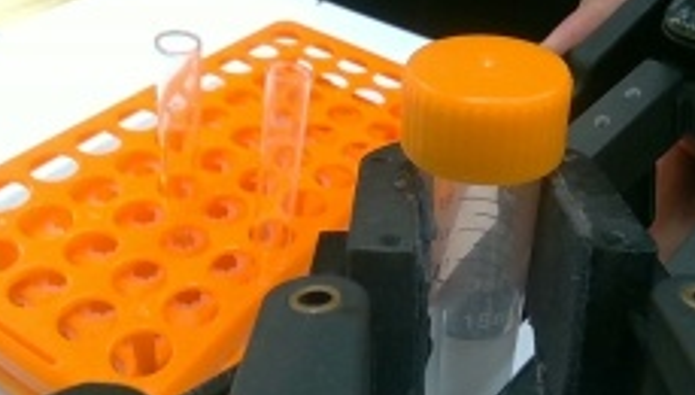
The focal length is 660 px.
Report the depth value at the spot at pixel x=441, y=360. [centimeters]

It's roughly 9.8 cm from the lens.

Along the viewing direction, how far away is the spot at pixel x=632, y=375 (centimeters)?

7.7 cm or so.

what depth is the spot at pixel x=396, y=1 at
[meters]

The spot at pixel x=396, y=1 sits about 1.171 m away.

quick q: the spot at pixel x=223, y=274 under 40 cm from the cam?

Yep

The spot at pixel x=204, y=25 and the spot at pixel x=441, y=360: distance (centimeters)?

About 41.8 cm, straight-line.

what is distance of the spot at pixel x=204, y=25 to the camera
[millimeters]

473 mm.

